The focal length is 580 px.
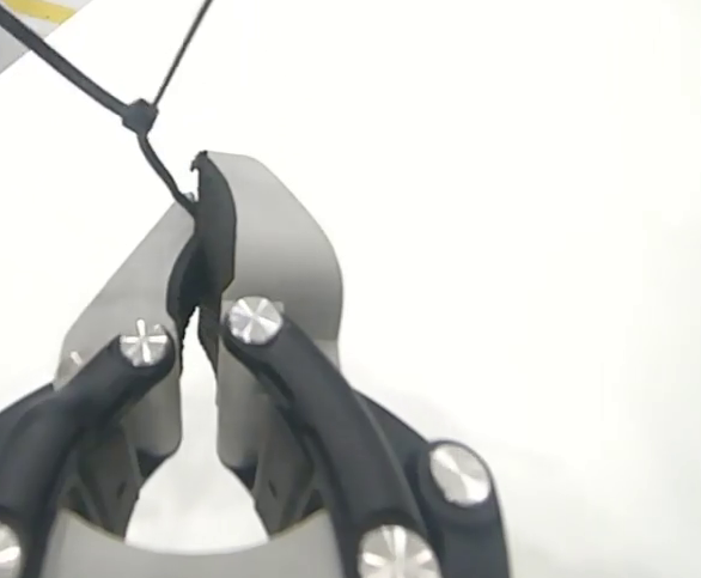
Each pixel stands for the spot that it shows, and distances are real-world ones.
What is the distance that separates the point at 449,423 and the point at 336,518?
17.9 cm

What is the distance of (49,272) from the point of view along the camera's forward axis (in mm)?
309

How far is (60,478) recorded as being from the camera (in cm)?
6.6

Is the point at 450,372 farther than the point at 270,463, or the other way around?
the point at 450,372

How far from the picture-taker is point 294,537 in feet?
0.226

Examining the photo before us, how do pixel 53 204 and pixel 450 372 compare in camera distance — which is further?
pixel 53 204

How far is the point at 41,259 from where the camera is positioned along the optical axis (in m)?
0.315

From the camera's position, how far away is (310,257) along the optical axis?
3.76 inches

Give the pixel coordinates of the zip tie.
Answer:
(141,113)

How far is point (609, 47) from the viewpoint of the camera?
33.4 centimetres

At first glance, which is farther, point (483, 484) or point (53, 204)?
point (53, 204)

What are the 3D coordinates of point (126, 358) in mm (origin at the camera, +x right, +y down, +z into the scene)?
(-34, 10, 79)

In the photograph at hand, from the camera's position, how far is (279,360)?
0.084 meters

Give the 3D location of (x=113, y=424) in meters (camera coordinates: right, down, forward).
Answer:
(-0.034, 0.019, 0.075)

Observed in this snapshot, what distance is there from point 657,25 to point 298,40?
0.697 ft

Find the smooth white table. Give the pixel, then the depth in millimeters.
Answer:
(635, 176), 289 millimeters

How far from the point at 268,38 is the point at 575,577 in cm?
35.7

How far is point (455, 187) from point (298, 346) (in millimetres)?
233

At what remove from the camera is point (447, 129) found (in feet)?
1.055
